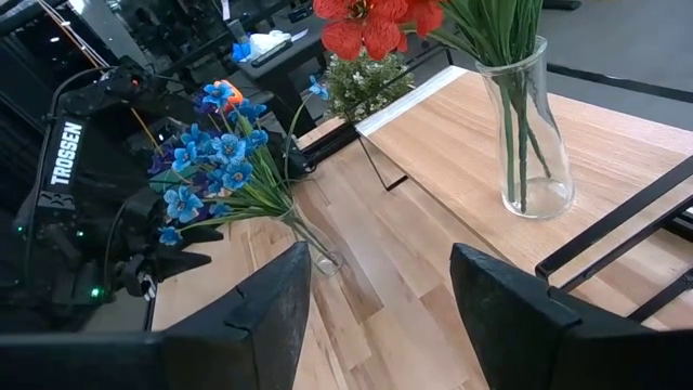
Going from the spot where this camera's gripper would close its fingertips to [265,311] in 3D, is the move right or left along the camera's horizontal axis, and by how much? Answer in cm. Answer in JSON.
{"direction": "left", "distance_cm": 2.7}

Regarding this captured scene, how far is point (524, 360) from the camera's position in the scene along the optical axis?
2.71 inches

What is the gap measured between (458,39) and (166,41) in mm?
3722

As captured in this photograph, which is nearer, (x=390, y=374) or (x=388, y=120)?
(x=390, y=374)

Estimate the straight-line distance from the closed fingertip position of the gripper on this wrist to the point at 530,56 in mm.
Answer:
186

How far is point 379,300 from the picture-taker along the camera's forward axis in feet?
1.61

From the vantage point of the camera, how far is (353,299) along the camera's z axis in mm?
511

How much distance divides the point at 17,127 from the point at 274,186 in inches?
110.19

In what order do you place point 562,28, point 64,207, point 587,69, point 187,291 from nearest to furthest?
point 64,207
point 187,291
point 587,69
point 562,28

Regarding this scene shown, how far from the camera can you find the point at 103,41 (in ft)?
9.62

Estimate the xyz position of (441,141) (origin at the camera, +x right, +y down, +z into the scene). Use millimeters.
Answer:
(112, -68, 444)

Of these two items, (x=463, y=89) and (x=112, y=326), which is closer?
(x=463, y=89)

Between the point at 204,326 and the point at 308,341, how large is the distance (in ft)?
1.55

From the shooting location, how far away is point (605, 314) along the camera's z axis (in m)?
0.06

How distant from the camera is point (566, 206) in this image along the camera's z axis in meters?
0.29

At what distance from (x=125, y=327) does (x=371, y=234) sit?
54.2 centimetres

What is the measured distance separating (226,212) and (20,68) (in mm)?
3187

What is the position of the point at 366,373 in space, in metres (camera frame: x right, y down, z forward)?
(0.016, 0.216, 0.423)

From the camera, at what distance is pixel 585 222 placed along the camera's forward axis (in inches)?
10.86

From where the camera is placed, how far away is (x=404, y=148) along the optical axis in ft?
1.53

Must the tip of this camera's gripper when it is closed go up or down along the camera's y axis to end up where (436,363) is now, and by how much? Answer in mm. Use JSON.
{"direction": "down", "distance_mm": 173}

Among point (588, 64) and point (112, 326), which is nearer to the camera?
point (112, 326)

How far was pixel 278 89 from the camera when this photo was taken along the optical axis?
1.21m

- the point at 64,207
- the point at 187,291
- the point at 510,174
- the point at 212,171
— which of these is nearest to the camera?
the point at 510,174

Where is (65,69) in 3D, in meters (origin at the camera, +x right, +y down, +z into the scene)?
(-2.421, -1.055, 2.909)

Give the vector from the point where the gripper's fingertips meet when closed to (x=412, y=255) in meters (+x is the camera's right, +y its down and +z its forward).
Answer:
(0.078, 0.071, 0.416)

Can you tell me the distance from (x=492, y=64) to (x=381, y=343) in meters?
0.35
